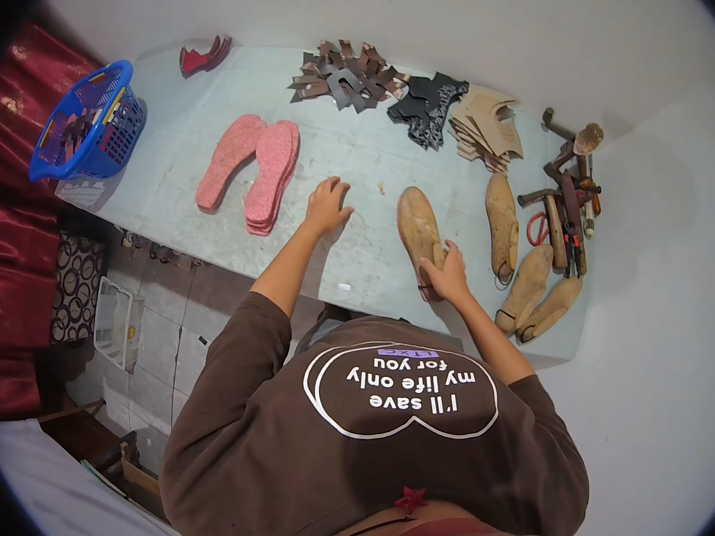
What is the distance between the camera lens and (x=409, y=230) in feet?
1.788

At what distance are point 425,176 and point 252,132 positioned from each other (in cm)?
42.7

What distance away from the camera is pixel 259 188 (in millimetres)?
547

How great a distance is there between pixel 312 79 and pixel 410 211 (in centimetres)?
47.6

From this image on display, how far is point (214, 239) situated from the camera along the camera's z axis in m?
0.567

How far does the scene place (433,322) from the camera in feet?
1.816

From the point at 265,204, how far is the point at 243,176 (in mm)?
128

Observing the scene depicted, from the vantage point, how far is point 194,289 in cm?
128.5

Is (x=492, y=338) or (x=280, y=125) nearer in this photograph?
(x=492, y=338)

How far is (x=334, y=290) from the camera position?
1.845 ft

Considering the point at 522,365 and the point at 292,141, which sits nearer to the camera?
the point at 522,365

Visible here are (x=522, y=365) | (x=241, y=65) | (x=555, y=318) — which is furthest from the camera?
(x=241, y=65)

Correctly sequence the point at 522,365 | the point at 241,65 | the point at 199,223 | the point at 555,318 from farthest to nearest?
the point at 241,65, the point at 199,223, the point at 555,318, the point at 522,365

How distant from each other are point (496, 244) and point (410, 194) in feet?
0.725

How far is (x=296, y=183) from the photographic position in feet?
1.927

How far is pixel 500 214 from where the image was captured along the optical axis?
0.535 m

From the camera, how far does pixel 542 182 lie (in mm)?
601

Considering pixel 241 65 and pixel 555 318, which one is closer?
pixel 555 318

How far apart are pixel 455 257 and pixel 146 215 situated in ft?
2.524

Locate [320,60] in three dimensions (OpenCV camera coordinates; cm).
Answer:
(-11.0, -56.9, 59.2)

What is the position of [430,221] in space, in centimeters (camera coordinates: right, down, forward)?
(14.6, -9.4, 53.3)

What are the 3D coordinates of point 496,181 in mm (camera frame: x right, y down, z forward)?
(328, -206, 573)

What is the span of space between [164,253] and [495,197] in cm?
136.0
